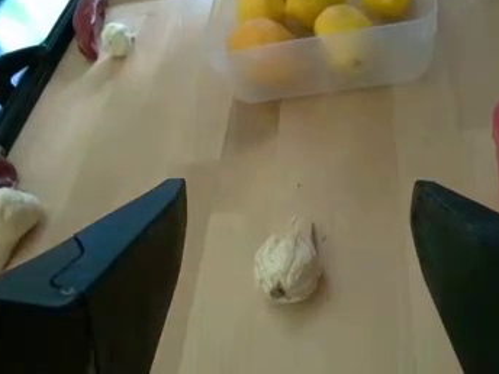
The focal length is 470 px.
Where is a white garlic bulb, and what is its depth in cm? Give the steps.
Position in the image: (287, 261)
Edge pixels: (281, 233), (294, 302)
Apparent size = sqrt((294 - 281)^2 + (302 - 233)^2) = 70 px
Actual size: about 4.0 cm
Depth = focal length * actual size / apparent size = 470 * 4.0 / 70 = 26.9 cm
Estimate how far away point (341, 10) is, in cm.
39.6
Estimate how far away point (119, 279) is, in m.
0.068
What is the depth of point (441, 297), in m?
0.091
